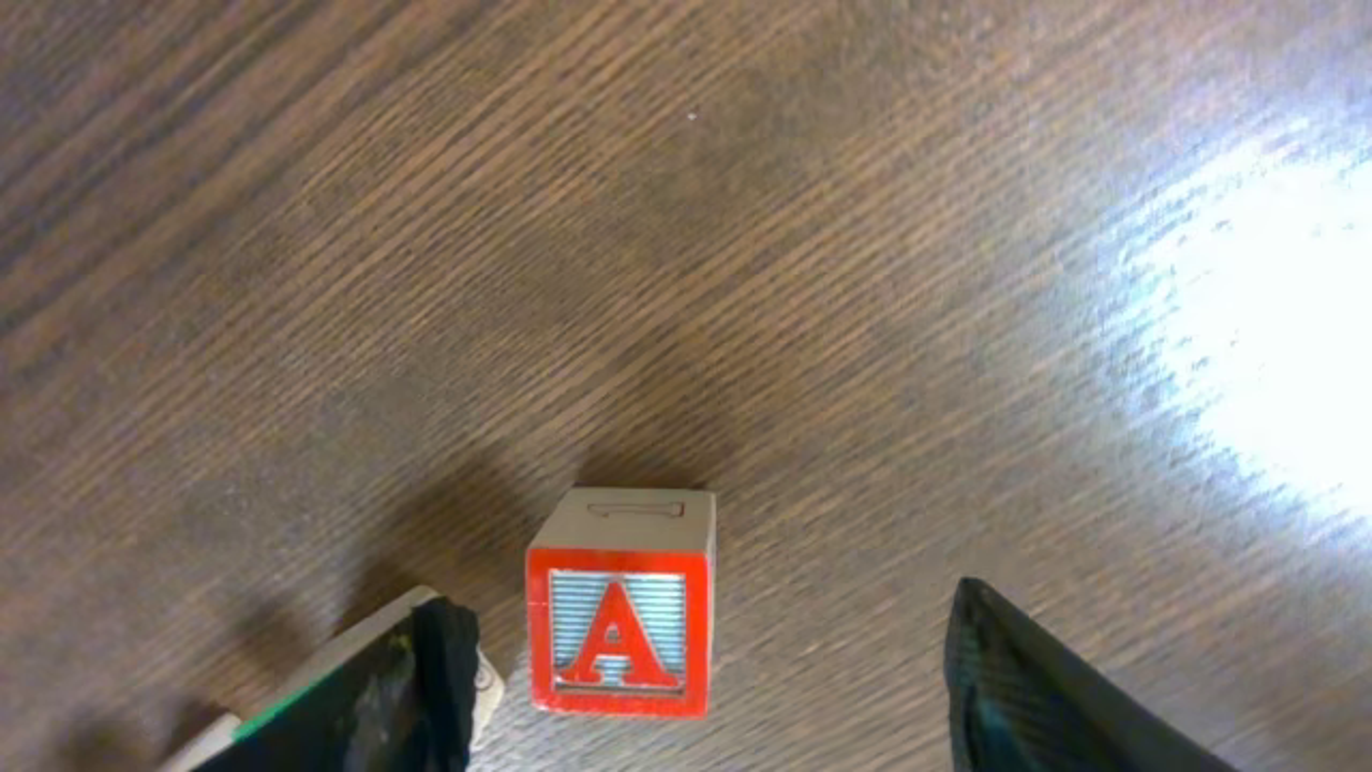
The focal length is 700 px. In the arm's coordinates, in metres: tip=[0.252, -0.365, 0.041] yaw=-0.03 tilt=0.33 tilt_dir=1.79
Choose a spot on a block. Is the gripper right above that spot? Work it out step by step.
Block: pixel (622, 550)
Spot straight below the gripper: (689, 584)
Error right in the picture ≈ -0.010 m
Error up in the picture ≈ 0.006 m
Picture right, in the arm's axes = (cos(yaw), sin(yaw)) = (cos(-0.03), sin(-0.03)) = (1.000, -0.030)
Picture up, in the arm's axes = (-sin(yaw), cos(yaw)) = (0.030, 1.000)
Move = error right × picture right + error up × picture up = -0.010 × (1.000, -0.030) + 0.006 × (0.030, 1.000) = (-0.010, 0.006) m
New position = tip + move = (0.252, -0.365) + (-0.010, 0.006) = (0.242, -0.359) m
Distance to move = √((-0.010)² + 0.006²) = 0.012 m
Lined up (within 0.02 m)? 0.012 < 0.02, so yes
